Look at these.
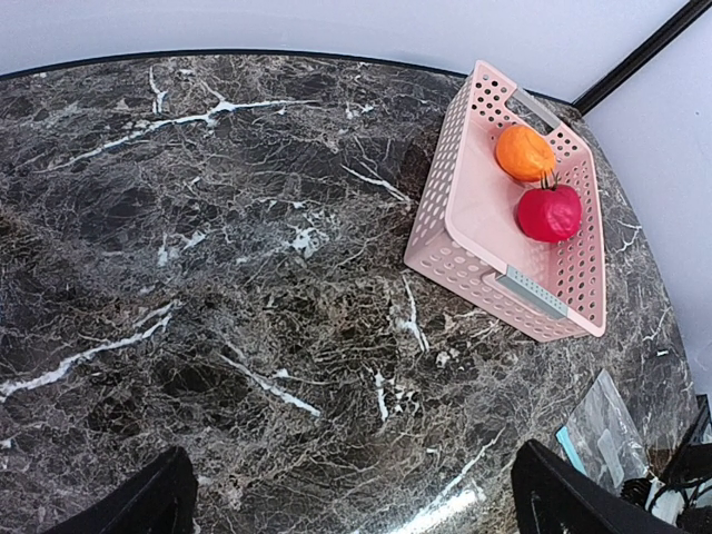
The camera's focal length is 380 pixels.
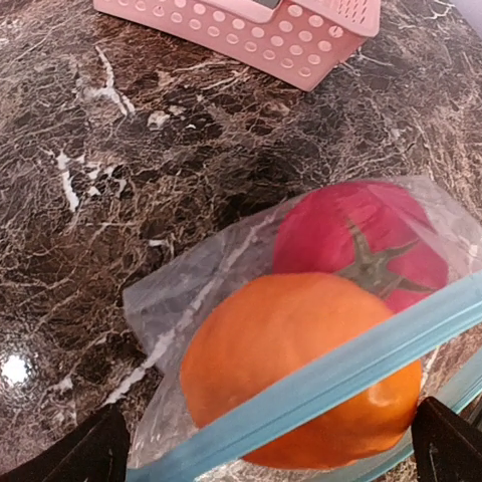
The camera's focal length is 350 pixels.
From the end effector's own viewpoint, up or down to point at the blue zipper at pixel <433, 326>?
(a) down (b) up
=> b
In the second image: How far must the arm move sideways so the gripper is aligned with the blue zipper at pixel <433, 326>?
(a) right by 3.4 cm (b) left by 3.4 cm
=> a
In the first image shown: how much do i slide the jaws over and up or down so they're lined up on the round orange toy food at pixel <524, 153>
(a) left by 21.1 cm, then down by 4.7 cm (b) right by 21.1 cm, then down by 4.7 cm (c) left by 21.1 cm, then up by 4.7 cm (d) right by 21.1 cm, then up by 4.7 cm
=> d
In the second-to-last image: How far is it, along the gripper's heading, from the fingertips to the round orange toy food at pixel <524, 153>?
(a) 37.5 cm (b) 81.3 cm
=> a
